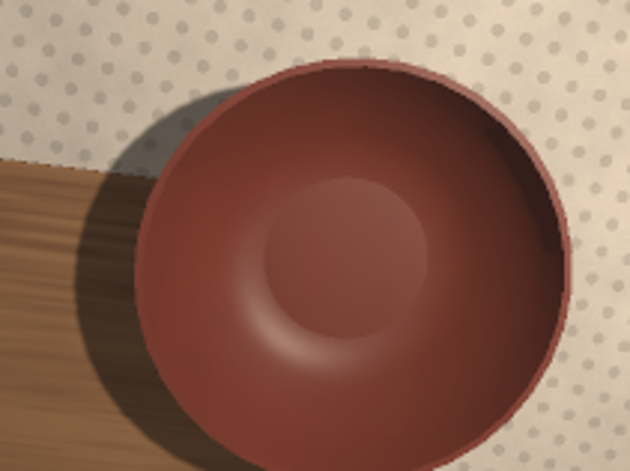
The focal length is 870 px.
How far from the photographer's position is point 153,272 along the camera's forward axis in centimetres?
32.7

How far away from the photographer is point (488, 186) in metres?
0.344

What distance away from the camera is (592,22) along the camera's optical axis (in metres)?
0.360

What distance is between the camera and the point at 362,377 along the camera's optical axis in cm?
36.9

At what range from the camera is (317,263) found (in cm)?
36.6

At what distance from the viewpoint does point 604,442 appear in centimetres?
39.1

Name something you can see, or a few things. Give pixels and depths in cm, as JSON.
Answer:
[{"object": "bowl", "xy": [353, 272], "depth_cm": 36.7}]

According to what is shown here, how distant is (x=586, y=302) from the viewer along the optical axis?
38.0cm

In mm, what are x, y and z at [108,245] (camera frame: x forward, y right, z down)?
(366, -87, 5)

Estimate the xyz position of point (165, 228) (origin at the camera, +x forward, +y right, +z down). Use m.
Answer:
(0.328, -0.056, -0.003)

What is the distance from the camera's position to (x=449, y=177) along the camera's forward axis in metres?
0.353
